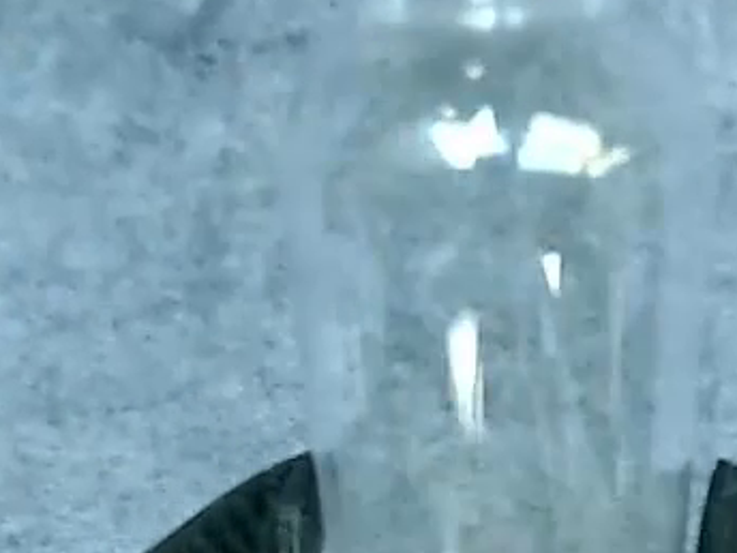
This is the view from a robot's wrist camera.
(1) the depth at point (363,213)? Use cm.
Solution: 11.4 cm
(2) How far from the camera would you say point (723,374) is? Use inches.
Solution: 4.8 in
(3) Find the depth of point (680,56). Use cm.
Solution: 10.6 cm
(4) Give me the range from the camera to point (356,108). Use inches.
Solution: 4.5 in
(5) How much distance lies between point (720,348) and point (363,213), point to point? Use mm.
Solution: 49 mm
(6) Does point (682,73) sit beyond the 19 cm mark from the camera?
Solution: No
